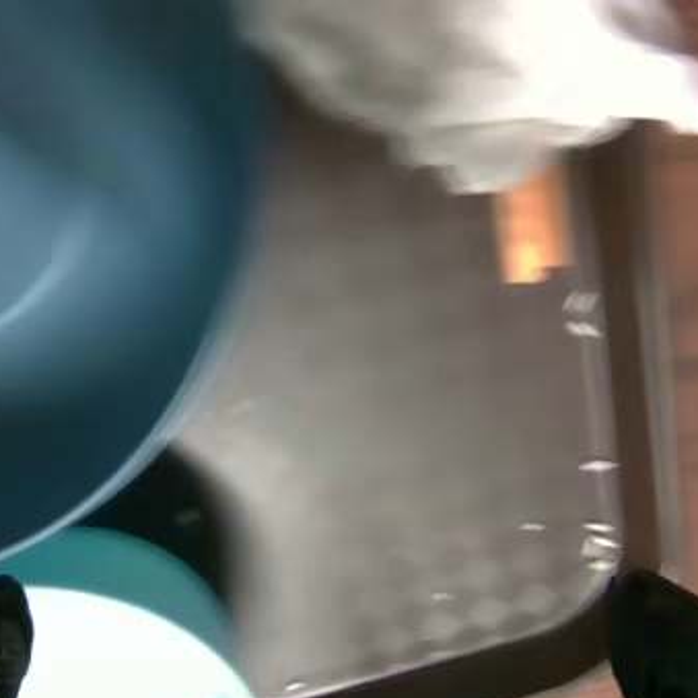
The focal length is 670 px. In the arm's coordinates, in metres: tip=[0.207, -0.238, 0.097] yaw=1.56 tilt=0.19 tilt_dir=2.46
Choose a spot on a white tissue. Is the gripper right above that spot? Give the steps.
White tissue: at (491, 81)
Going straight down, the gripper lands at: (273, 380)
Error right in the image ≈ 0.047 m
Error up in the image ≈ 0.080 m
Image right, in the arm's axes = (cos(yaw), sin(yaw)) = (cos(1.56), sin(1.56)) = (0.011, 1.000)
Image up, in the arm's axes = (-sin(yaw), cos(yaw)) = (-1.000, 0.011)
Move = error right · image right + error up · image up = 0.047 · (0.011, 1.000) + 0.080 · (-1.000, 0.011) = (-0.079, 0.048) m
Target = tip + move = (0.207, -0.238) + (-0.079, 0.048) = (0.128, -0.190) m
Length of the move = √((-0.079)² + 0.048²) = 0.092 m
Lined up (within 0.02 m)? 0.092 ≥ 0.02, so no
